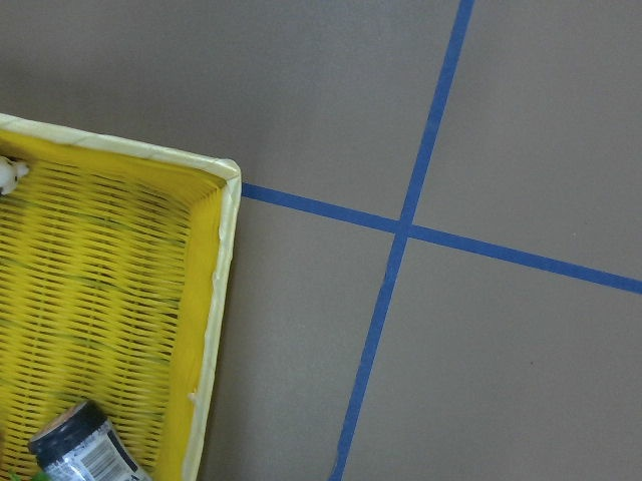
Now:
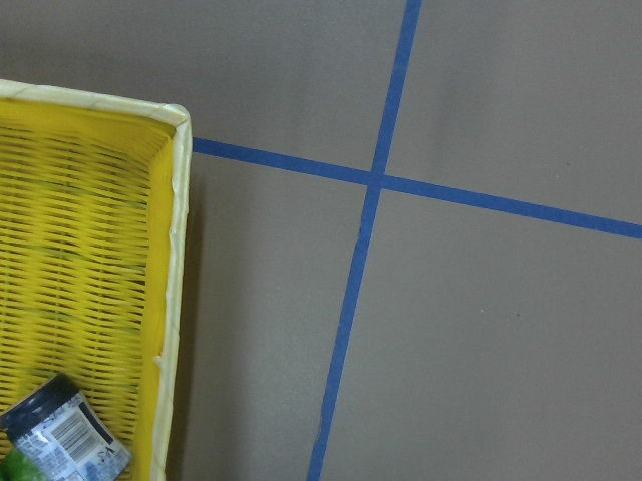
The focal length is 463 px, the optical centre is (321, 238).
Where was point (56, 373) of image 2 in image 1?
[85, 399]
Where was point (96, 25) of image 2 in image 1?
[146, 68]
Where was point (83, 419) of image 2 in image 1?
[111, 447]
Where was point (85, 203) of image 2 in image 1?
[125, 238]
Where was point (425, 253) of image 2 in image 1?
[446, 300]
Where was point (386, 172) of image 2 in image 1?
[414, 222]
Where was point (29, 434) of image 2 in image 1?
[60, 461]
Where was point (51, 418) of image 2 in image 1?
[82, 446]
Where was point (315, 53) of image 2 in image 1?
[353, 107]
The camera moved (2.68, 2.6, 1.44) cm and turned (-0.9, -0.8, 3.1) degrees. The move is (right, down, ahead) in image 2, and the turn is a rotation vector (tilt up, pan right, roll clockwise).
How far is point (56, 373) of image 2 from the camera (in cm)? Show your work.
In image 1: (85, 399)
Lens distortion: small
With the camera's turn undone = (85, 399) rotated by (0.9, 0.8, -3.1) degrees = (103, 402)
Parallax in x = 103 - 56 = 47 px
Pixels from centre = 103 - 321 = -218 px
Depth = (focal length · move right - pixels from centre · move ahead) / parallax = (463 · 2.68 - (-218) · 1.44) / 47 = (1240.84 - (-313.92)) / 47 = 1554.76 / 47 = 33.1 cm
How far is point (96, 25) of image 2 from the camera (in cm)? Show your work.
In image 1: (146, 68)
Lens distortion: small
With the camera's turn undone = (146, 68) rotated by (0.9, 0.8, -3.1) degrees = (143, 70)
Parallax in x = 143 - 96 = 47 px
Pixels from centre = 143 - 321 = -178 px
Depth = (focal length · move right - pixels from centre · move ahead) / parallax = (463 · 2.68 - (-178) · 1.44) / 47 = (1240.84 - (-256.32)) / 47 = 1497.16 / 47 = 31.9 cm
